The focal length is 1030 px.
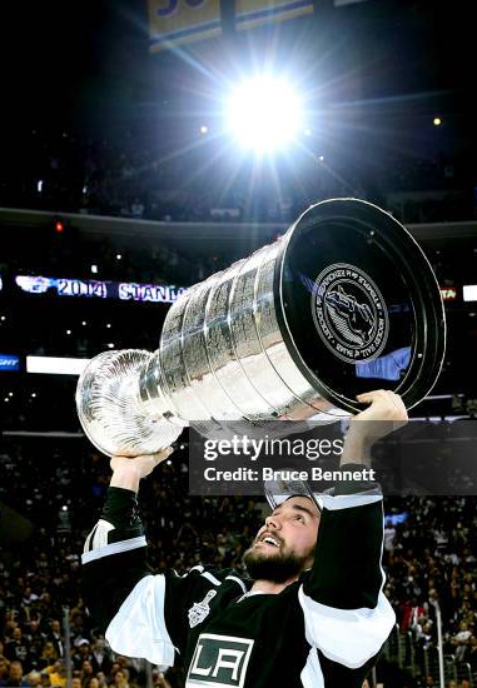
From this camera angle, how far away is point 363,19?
14449 mm

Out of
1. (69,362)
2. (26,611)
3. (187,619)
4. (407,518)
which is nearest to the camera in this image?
(187,619)

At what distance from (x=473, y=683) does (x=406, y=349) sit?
7.56 m

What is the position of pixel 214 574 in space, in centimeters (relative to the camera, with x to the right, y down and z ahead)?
(-6, 62, 280)

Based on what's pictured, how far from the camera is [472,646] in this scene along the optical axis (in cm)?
973

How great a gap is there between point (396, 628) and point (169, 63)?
1599 centimetres

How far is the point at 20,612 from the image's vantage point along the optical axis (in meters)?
11.6

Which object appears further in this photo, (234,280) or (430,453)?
(430,453)

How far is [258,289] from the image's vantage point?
202 cm

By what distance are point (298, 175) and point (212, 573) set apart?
21749mm

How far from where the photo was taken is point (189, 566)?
47.7 ft

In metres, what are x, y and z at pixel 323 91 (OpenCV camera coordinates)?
(1.99, -5.89, 24.05)

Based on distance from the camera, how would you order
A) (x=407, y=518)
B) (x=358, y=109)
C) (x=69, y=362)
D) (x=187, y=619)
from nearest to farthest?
(x=187, y=619)
(x=407, y=518)
(x=69, y=362)
(x=358, y=109)

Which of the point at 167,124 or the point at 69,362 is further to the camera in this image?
the point at 167,124

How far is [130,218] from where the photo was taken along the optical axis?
22.4 m

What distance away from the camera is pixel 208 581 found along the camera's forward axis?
2.75 meters

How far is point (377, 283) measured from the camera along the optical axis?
2178mm

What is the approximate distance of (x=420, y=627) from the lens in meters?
9.95

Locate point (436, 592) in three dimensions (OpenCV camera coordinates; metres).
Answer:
(2.31, 2.90, 12.08)

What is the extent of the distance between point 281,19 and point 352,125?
42.1 ft

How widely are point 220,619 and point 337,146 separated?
23505mm

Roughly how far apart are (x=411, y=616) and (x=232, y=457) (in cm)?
360

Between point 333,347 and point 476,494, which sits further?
point 476,494
